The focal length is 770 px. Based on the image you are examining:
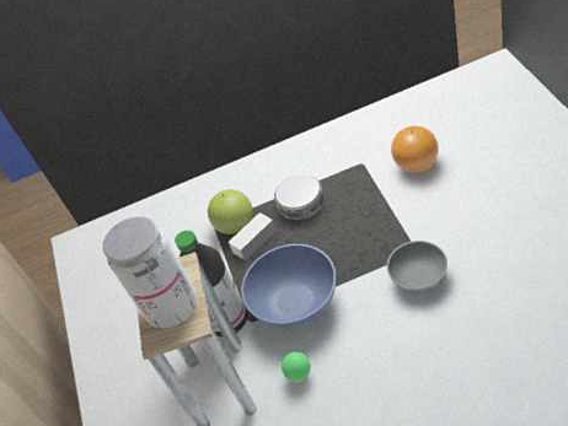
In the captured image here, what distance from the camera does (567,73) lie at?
1298mm

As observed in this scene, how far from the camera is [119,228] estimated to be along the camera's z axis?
2.931ft

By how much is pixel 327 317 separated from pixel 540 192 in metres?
0.409

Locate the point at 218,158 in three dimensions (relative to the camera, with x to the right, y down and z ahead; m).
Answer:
(-0.154, -0.126, 1.793)

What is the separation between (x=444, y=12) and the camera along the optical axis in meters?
1.722

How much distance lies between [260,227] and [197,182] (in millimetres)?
215

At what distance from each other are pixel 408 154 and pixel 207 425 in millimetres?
548

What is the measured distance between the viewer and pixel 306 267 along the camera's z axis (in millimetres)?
1233

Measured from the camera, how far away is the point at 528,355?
106.1cm

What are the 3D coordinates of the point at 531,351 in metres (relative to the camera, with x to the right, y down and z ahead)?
(0.348, 0.195, 1.063)

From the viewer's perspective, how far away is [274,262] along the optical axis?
48.74 inches

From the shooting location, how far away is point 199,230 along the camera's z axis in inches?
53.93

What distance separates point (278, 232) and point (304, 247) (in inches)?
4.39

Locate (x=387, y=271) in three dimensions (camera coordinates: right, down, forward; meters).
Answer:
(0.160, 0.091, 1.175)

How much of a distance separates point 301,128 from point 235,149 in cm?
16.6

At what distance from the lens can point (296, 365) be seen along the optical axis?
1.093m

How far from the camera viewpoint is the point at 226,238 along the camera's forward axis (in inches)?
52.75
